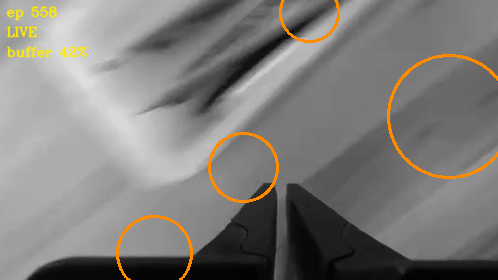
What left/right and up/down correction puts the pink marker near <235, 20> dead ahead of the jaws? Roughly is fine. 2cm left and 7cm up
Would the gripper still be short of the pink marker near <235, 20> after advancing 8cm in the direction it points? yes
